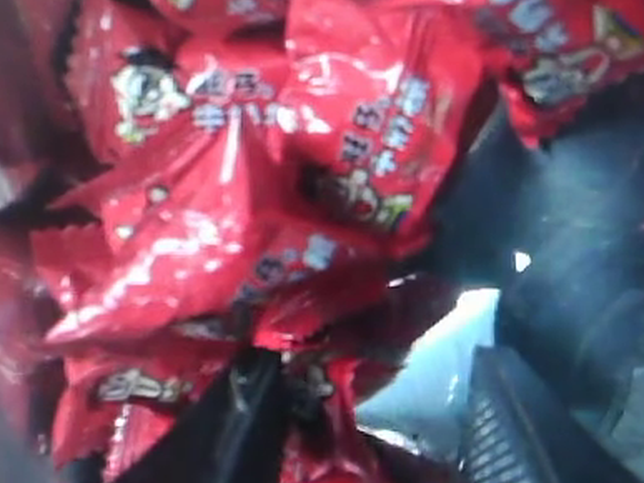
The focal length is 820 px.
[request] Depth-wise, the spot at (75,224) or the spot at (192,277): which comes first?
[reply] The spot at (192,277).
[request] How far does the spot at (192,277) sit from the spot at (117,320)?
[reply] 1.1 cm.
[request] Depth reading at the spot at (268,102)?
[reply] 10.6 cm.
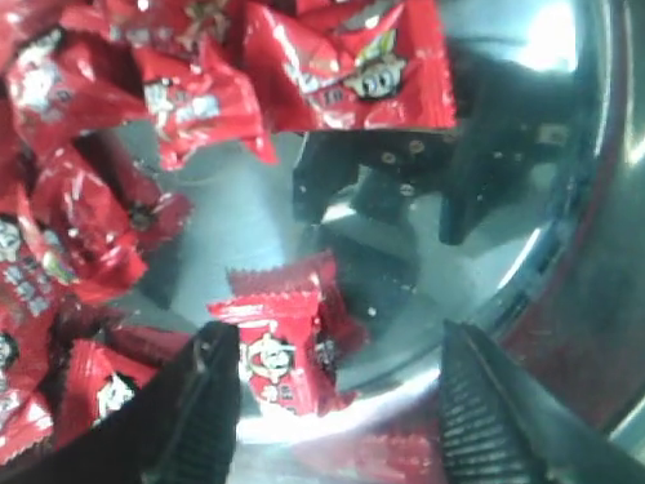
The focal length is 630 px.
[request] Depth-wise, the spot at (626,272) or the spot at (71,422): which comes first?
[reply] The spot at (626,272).
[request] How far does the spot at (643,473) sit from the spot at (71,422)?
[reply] 14.7 cm.
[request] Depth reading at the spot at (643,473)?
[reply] 7.3 cm.
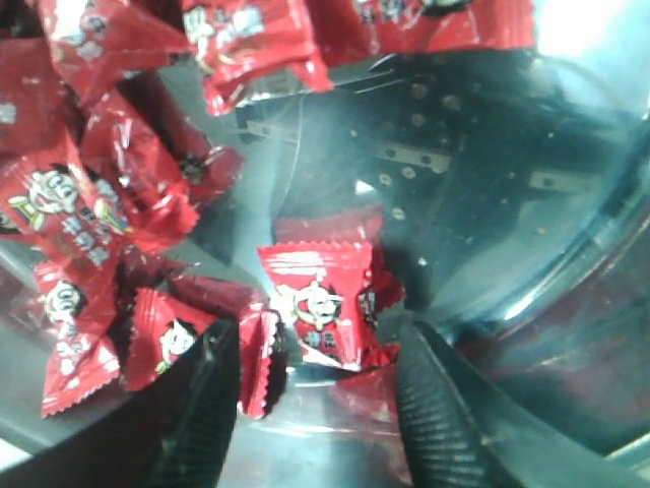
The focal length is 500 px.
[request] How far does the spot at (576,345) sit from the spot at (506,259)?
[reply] 2.4 cm.
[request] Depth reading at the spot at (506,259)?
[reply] 12.0 cm.
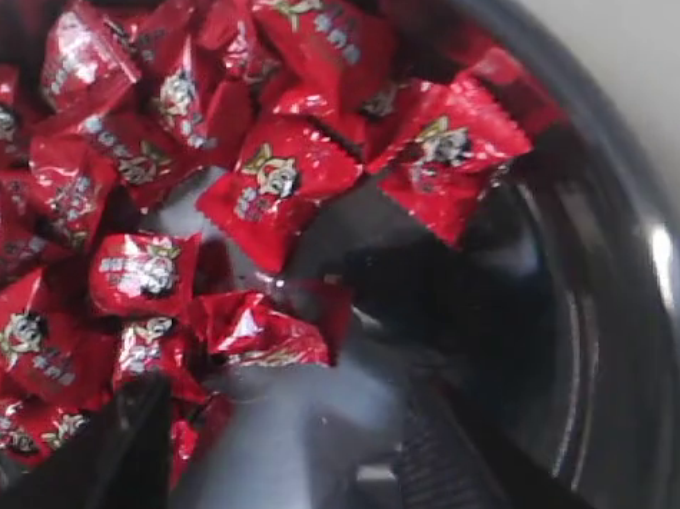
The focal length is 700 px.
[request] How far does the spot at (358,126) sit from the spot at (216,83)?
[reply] 4.1 cm.
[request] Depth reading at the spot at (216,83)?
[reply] 18.6 cm.
